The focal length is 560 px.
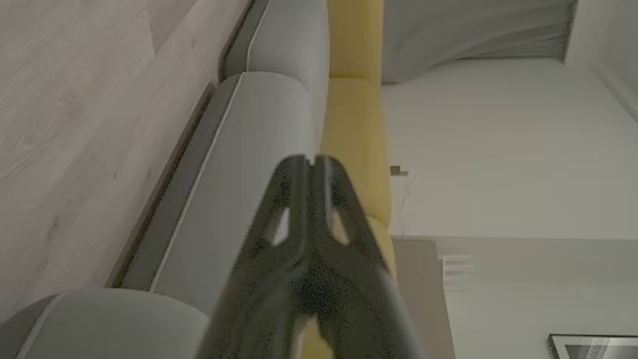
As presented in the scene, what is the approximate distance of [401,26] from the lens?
11.807 feet

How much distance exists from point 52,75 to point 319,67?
1429 millimetres

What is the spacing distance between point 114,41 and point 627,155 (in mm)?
2877

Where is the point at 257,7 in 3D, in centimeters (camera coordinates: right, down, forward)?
(-26.8, -73.5, 229.5)

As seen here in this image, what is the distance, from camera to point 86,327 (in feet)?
2.25

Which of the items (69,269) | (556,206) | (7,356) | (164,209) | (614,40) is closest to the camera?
(7,356)

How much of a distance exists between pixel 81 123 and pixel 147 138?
1.081ft

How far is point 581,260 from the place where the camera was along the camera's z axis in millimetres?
2588

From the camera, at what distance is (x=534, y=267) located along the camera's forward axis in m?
2.60

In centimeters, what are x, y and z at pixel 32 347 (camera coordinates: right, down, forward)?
(-33.0, 19.1, 66.1)

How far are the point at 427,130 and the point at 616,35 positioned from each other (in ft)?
5.77

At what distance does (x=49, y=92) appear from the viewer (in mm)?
888

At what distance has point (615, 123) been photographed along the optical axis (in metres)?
3.32

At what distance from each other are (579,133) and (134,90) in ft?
9.05

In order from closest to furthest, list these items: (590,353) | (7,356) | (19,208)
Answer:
1. (7,356)
2. (19,208)
3. (590,353)

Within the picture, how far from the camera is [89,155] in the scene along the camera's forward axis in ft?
3.40

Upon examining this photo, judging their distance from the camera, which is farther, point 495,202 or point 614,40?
point 614,40

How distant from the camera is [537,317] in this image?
8.241ft

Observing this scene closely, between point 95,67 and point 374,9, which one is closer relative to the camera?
point 95,67

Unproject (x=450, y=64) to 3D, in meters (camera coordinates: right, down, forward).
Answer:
(0.940, -0.832, 3.910)

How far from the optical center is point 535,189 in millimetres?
2785

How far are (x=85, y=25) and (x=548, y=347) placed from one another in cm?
221.6
